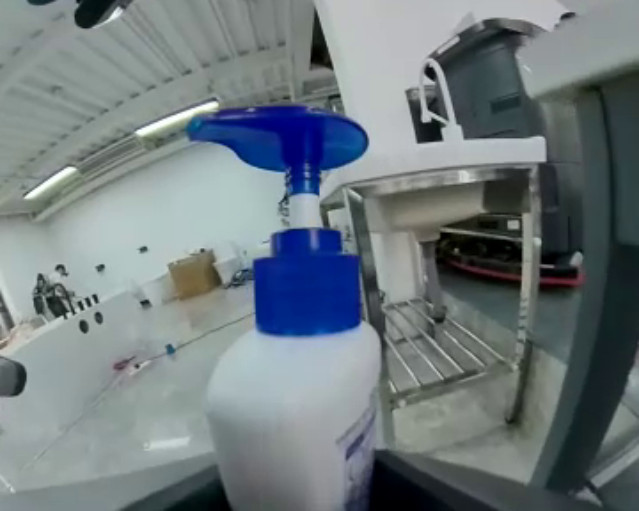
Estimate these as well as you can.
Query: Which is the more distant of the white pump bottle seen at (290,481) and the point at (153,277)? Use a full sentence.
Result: Between the white pump bottle seen at (290,481) and the point at (153,277), the object deeper in the scene is the point at (153,277).
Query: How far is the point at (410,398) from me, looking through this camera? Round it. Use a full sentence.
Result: Along the camera's viewing axis, the point at (410,398) is 58 cm out.
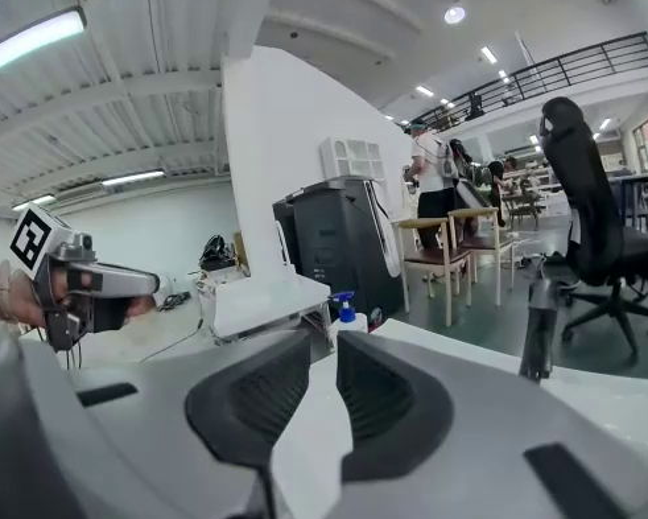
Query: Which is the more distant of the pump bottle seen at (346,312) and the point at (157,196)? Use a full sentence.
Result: Between the pump bottle seen at (346,312) and the point at (157,196), the object deeper in the scene is the point at (157,196).
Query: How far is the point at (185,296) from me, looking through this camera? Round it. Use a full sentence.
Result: Along the camera's viewing axis, the point at (185,296) is 403 cm out.
